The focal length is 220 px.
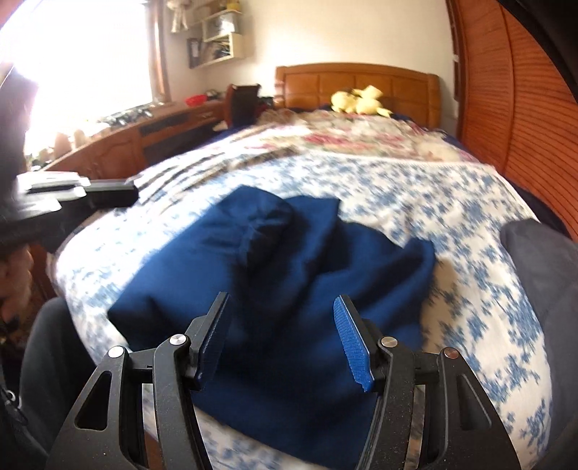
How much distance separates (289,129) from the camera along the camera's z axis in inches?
48.32

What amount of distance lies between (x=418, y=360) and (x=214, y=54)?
250.6cm

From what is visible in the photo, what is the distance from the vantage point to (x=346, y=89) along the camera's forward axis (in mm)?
1479

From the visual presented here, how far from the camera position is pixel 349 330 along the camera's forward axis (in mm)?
86

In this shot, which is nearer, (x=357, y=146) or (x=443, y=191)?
(x=443, y=191)

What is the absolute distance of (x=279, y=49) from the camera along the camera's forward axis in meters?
1.53

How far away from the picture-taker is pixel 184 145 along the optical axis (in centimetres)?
152.9

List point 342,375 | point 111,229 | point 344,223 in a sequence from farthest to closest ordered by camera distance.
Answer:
point 111,229 > point 344,223 > point 342,375

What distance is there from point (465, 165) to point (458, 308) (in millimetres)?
590

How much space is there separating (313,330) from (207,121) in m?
1.98

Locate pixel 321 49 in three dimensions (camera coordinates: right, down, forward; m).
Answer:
(0.346, -1.684, 1.416)

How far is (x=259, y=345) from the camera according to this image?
169 millimetres

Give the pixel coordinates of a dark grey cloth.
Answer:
(541, 268)

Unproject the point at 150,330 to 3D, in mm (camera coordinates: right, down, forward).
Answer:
(-112, 77, 153)

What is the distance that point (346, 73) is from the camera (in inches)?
56.29

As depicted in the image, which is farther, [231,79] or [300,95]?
[231,79]

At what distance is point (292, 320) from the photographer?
0.20 m

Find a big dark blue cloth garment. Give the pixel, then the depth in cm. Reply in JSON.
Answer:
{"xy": [274, 275], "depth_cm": 24.7}

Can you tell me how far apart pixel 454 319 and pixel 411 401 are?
22.8 centimetres
